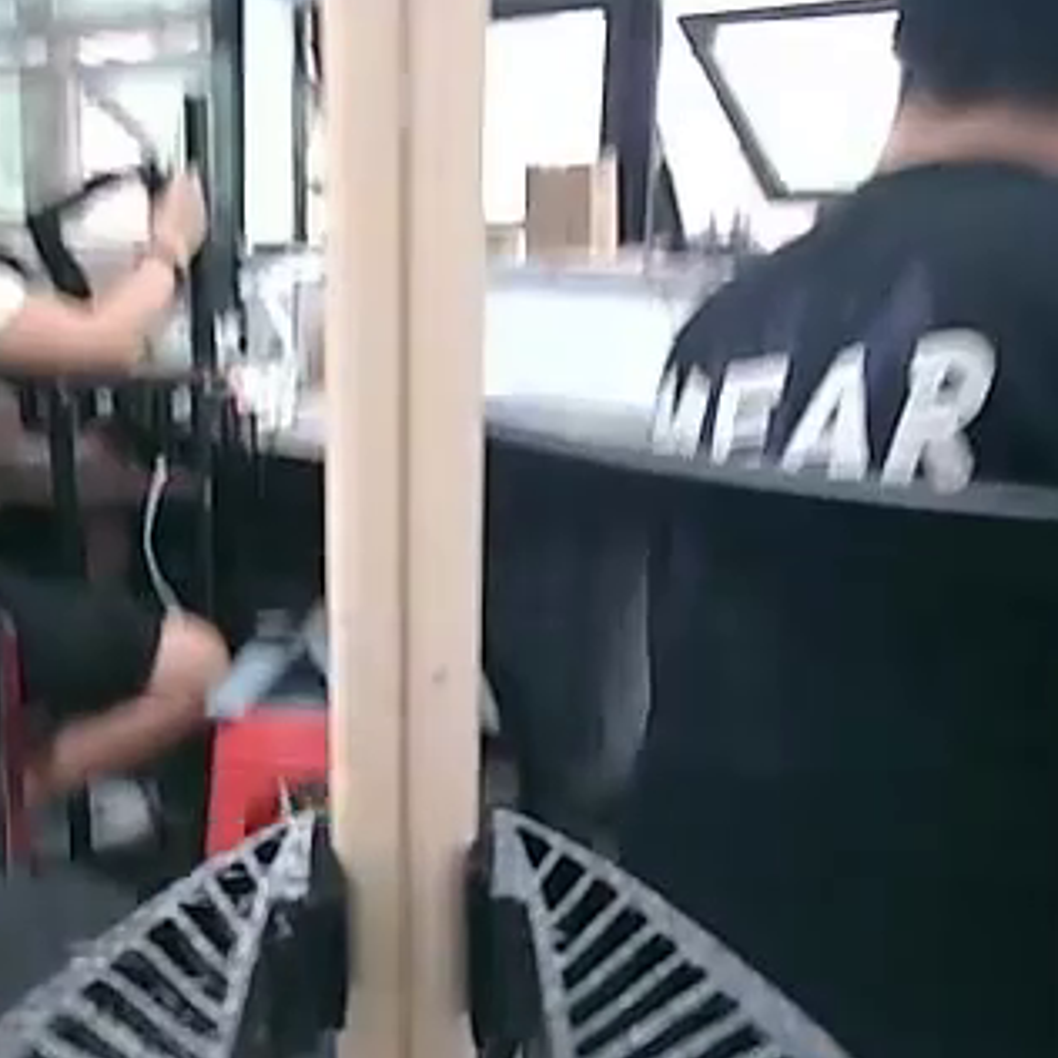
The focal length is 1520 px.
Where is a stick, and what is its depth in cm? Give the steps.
Location: (410, 309)
Edge pixels: (333, 609), (480, 609)
Size in the image = 480 - 333 = 147 px
Physical size ≈ 1.2 cm
Depth = focal length · physical size / size in the image = 1520 · 1.2 / 147 = 12.4 cm
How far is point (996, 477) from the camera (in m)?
0.630
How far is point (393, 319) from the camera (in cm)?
12.1
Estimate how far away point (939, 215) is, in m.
0.681
